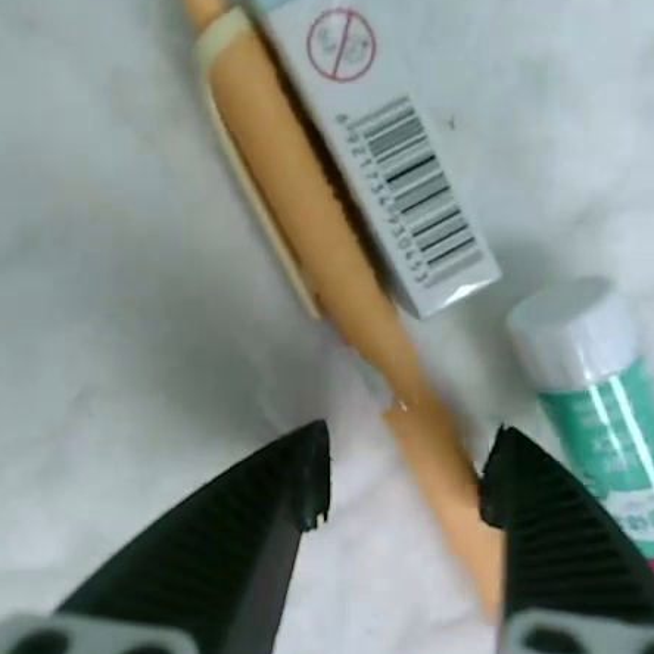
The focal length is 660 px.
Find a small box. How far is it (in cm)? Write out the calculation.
Pixel: (385, 149)
Edge pixels: (327, 145), (416, 101)
Size in pixels = sqrt((416 - 327)**2 + (145 - 101)**2) = 99 px
Physical size ~ 1.8 cm
Depth = focal length * physical size / size in pixels = 660 * 1.8 / 99 = 12.0 cm
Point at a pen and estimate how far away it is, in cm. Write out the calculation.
Pixel: (320, 248)
Edge pixels: (316, 299), (372, 271)
Size in pixels = sqrt((372 - 316)**2 + (299 - 271)**2) = 63 px
Physical size ~ 1.3 cm
Depth = focal length * physical size / size in pixels = 660 * 1.3 / 63 = 13.6 cm
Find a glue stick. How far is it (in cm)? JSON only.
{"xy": [613, 424], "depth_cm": 12.9}
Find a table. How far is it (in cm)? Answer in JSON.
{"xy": [25, 261], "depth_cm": 12.9}
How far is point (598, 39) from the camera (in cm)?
13.5
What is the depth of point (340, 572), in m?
0.16
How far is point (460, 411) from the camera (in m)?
0.15
